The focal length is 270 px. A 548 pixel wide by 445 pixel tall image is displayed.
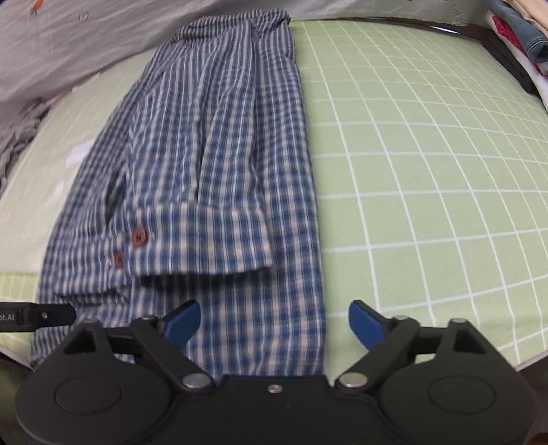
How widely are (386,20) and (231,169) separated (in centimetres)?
56.1

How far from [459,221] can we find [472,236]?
0.017 meters

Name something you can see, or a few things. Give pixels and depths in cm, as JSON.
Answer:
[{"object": "green checked sheet", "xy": [433, 150], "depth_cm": 22.2}]

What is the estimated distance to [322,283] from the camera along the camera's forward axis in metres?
0.172

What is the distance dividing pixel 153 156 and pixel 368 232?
0.568 ft

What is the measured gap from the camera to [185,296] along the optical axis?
162 millimetres

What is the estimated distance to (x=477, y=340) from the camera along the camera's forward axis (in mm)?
63

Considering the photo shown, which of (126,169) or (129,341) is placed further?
(126,169)

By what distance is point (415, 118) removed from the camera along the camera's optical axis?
0.250 meters

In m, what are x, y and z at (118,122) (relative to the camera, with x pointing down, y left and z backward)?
(-0.128, 0.194, -0.282)

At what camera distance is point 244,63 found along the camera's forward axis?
0.930ft

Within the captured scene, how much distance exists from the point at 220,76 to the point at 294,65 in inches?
3.87

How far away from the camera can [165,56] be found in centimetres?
37.4

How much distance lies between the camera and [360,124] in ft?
0.820

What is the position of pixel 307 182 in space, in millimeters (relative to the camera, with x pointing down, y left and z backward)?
(-31, -26, -204)

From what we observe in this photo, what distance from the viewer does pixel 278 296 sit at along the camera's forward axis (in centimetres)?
16.4

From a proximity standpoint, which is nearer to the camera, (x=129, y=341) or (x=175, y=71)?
(x=129, y=341)
